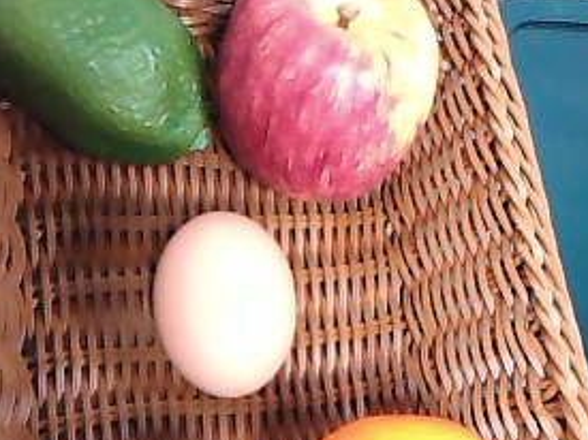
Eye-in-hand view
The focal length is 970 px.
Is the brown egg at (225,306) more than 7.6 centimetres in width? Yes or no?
no
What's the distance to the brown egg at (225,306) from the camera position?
about 28.5 centimetres
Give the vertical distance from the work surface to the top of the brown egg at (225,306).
about 5.1 centimetres
